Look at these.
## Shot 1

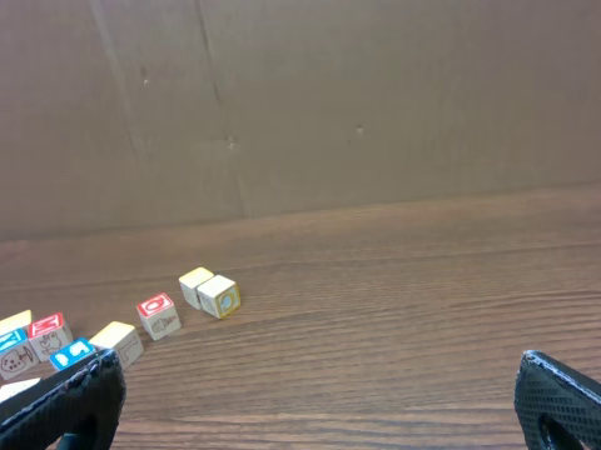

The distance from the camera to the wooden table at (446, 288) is 41.1 cm.
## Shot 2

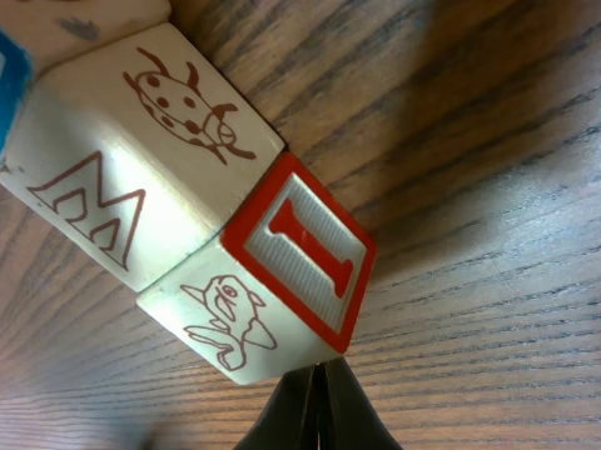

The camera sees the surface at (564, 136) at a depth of 6.3 cm.
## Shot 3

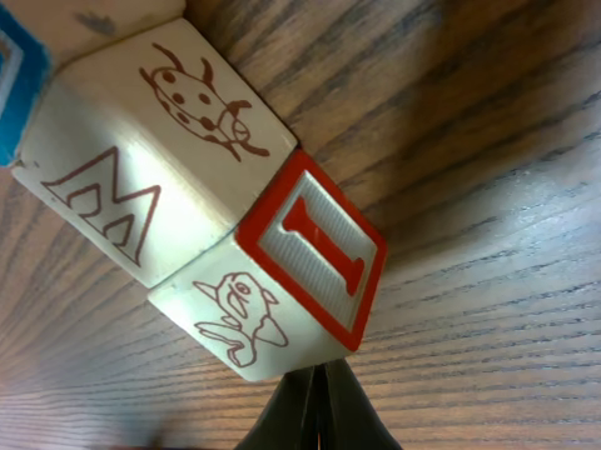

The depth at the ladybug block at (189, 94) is 6.8 cm.
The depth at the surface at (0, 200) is 13.2 cm.
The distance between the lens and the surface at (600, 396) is 9.5 cm.
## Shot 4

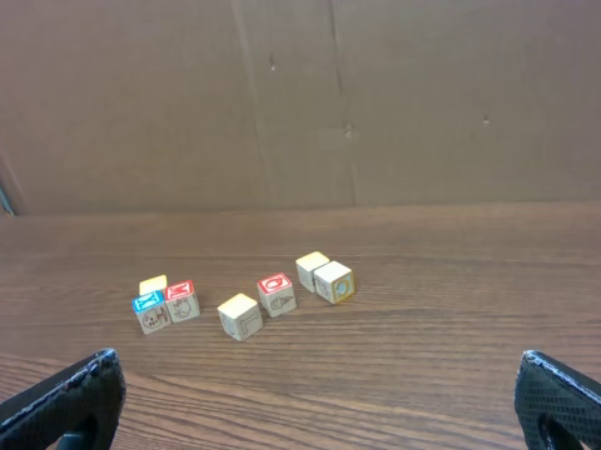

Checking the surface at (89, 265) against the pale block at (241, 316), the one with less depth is the pale block at (241, 316).
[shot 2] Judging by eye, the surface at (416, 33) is 6.2 cm from the camera.
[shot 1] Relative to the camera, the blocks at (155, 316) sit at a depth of 40.3 cm.
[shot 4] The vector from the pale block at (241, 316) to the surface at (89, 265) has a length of 35.2 cm.
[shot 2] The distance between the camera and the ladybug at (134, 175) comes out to 6.2 cm.
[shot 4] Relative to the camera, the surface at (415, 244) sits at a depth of 50.7 cm.
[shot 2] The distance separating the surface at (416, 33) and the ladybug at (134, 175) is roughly 4.8 cm.
